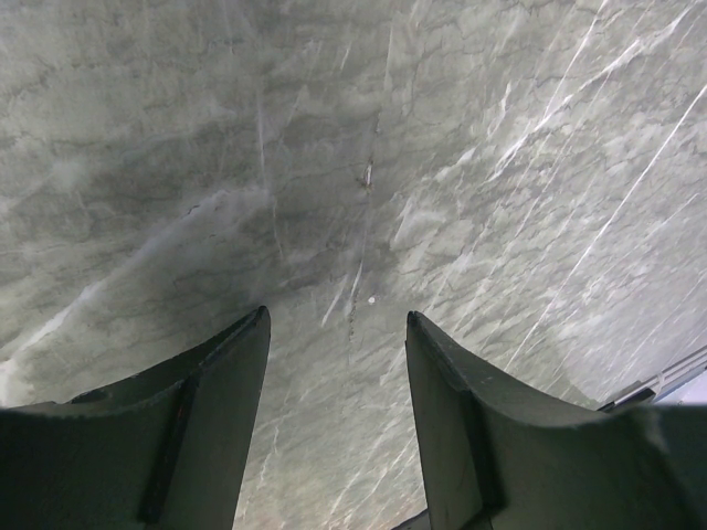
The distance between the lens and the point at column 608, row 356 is 0.37 m.
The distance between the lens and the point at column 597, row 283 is 0.28 m.
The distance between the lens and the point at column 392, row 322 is 0.19 m.
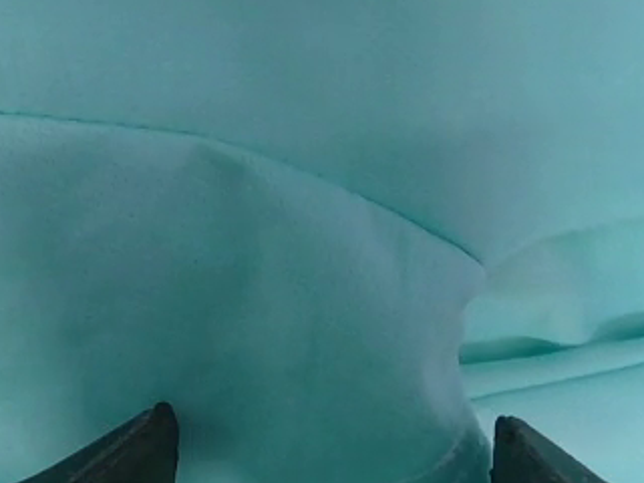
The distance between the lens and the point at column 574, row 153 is 0.18 m.
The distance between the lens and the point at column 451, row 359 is 0.17 m.
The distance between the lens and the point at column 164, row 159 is 0.14 m.
